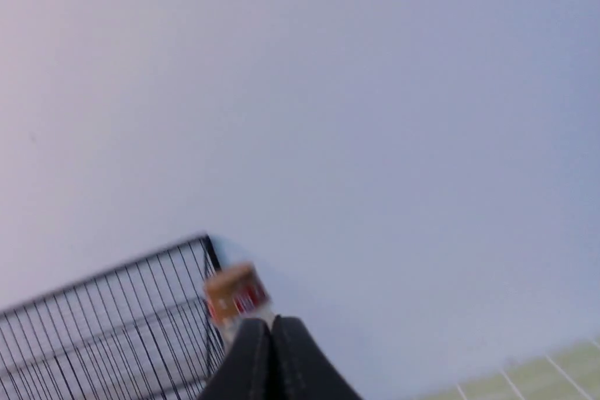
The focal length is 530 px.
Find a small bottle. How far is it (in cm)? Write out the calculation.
Position in the image: (238, 299)
Edges: (211, 315), (265, 290)
Apparent size = sqrt((265 - 211)^2 + (315 - 290)^2) = 60 px
Physical size: about 3.4 cm
Distance = focal length * physical size / apparent size = 530 * 3.4 / 60 = 30.0 cm
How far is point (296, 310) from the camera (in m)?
0.608
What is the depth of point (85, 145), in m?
0.574
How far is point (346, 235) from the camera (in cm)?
58.6
